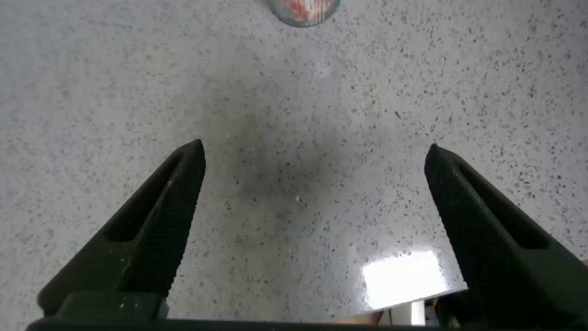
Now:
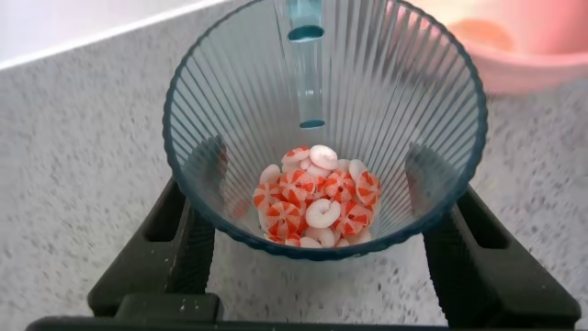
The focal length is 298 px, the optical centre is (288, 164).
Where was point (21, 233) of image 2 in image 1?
[78, 15]
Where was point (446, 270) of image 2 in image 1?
on the gripper
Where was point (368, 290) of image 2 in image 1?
[327, 23]
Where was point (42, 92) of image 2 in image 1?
out of view
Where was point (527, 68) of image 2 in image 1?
out of view
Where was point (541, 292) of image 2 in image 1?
on the gripper
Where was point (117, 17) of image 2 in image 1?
out of view
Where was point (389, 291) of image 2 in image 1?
[340, 22]
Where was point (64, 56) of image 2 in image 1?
out of view
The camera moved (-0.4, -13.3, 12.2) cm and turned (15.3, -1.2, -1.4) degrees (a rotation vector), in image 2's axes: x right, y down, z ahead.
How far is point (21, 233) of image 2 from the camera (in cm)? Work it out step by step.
In image 1: (78, 15)
Lens distortion: small
With the camera's turn undone = (78, 15) rotated by (-15.3, 1.2, 1.4) degrees = (108, 102)
Parallax in y = 102 - 233 = -131 px
Pixels from centre = 102 - 164 = -62 px
Depth = (focal length × move down - pixels from centre × move ahead) / parallax = (298 × (-13.3) - (-62) × 12.2) / (-131) = (-3963.4 - (-756.4)) / (-131) = -3207 / (-131) = 24.5 cm
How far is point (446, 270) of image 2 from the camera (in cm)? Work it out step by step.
In image 1: it moves with the camera, so can't triangulate
Depth ≈ 8.6 cm
